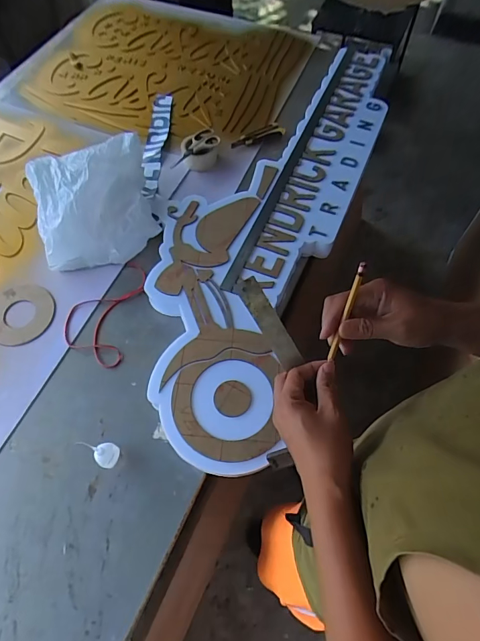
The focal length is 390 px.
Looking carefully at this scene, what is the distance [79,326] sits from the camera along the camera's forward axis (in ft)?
3.003

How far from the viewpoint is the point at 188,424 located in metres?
0.752

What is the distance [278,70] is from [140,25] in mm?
588

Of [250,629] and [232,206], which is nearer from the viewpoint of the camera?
[232,206]

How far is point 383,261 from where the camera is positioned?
200.1 centimetres

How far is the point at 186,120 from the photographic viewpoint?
129.1 cm

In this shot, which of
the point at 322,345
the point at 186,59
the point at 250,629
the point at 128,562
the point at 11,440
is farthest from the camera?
the point at 322,345

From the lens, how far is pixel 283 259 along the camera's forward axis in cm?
94.4

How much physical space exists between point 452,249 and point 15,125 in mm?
1937

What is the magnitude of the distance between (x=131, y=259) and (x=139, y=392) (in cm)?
34.4

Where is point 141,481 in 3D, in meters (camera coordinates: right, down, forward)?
(-0.194, 0.316, 0.769)

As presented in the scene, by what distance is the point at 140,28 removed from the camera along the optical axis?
1.554 metres

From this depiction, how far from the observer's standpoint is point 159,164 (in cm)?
116.9

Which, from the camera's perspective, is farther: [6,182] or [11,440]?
[6,182]

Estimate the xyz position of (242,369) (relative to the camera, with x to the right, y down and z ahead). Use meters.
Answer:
(0.005, 0.102, 0.809)

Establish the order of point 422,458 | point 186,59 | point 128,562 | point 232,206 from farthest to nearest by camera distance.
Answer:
point 186,59 > point 232,206 > point 128,562 > point 422,458

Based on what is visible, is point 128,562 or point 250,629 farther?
point 250,629

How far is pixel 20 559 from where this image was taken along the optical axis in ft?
2.318

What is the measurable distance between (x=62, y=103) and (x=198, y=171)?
57.1 cm

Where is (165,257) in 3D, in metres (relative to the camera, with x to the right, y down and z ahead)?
(-0.178, -0.152, 0.943)

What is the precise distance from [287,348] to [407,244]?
1.800 m

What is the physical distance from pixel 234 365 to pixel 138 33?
4.809 feet

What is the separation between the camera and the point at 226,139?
1.202 meters
